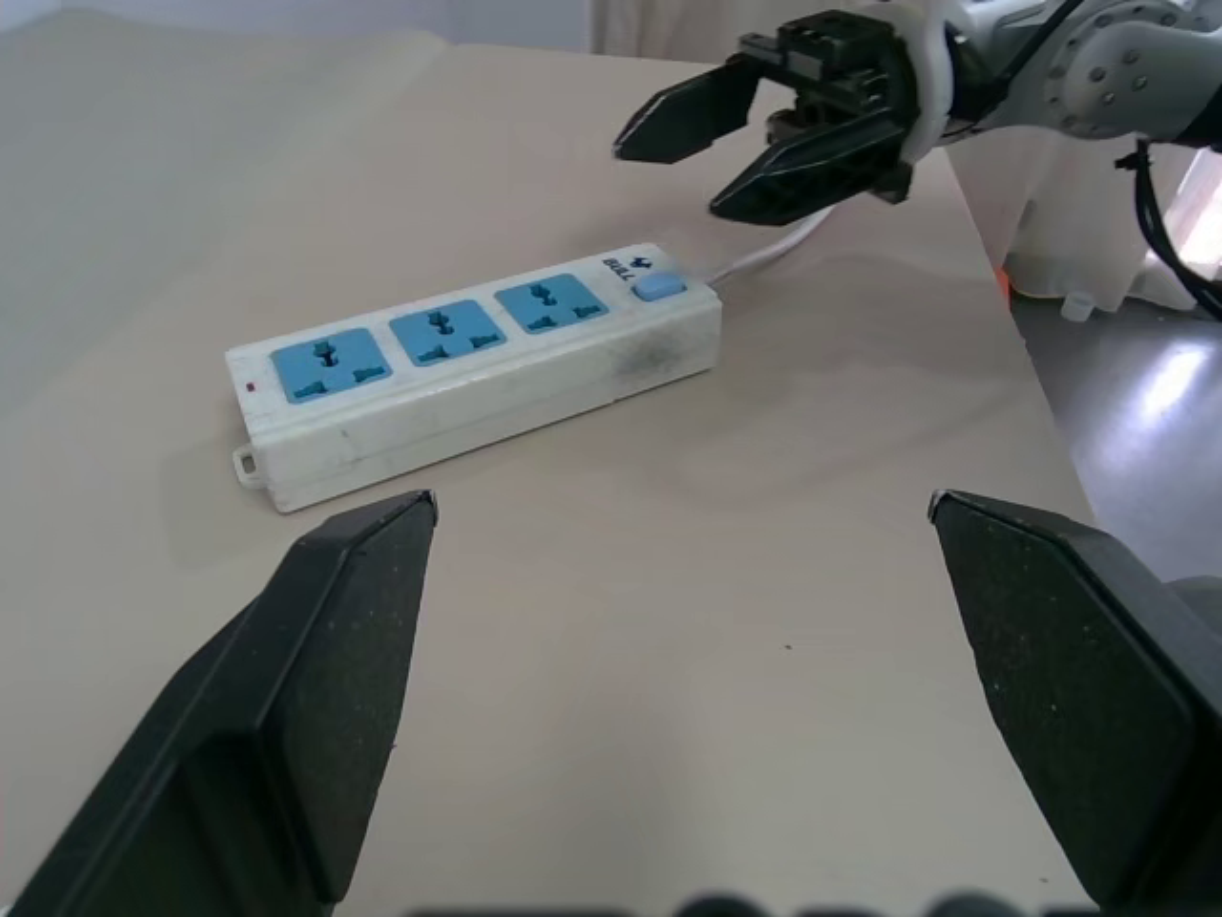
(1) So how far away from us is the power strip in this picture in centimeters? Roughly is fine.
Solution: 25 cm
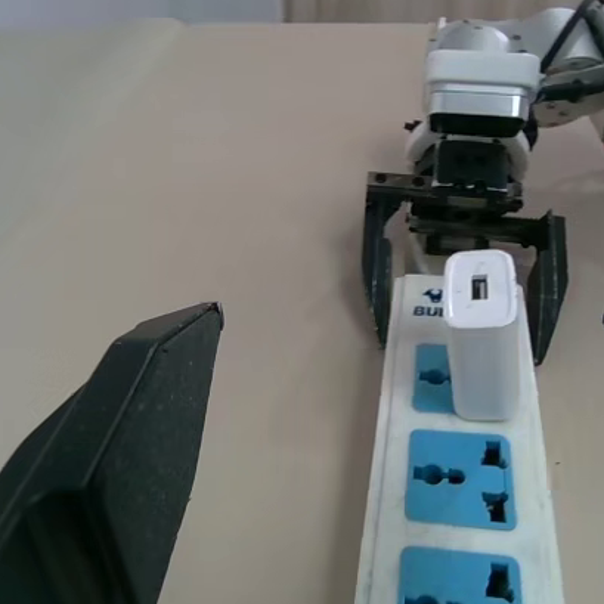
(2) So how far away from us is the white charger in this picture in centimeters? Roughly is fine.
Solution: 19 cm
